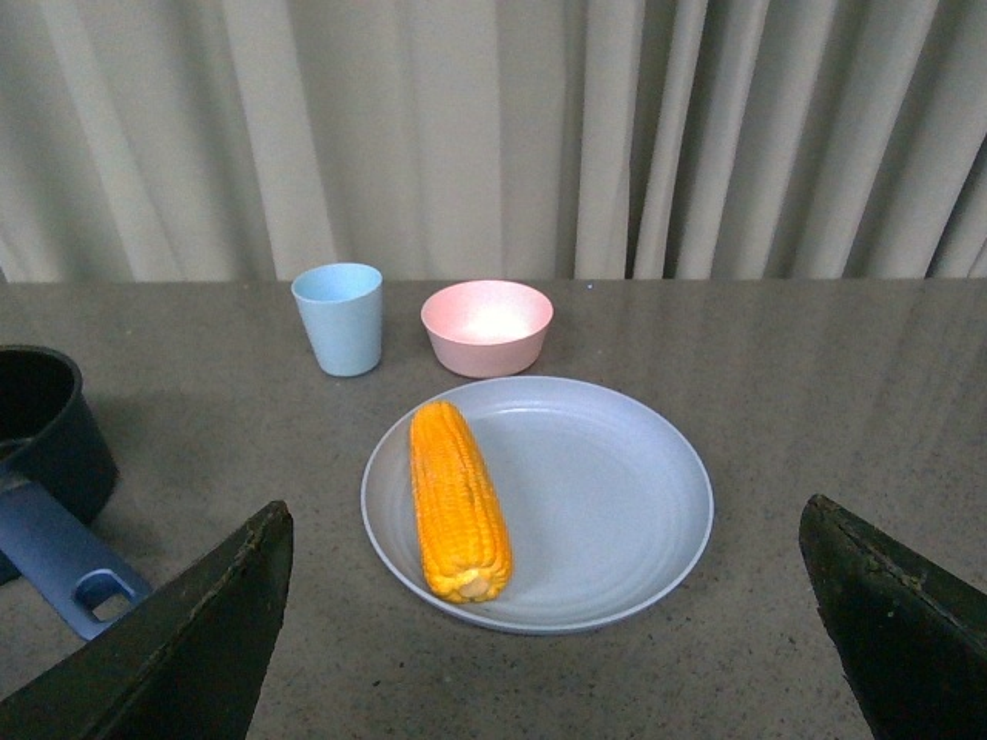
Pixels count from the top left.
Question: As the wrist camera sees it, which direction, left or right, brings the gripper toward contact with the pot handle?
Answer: left

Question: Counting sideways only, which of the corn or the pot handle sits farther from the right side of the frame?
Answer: the pot handle

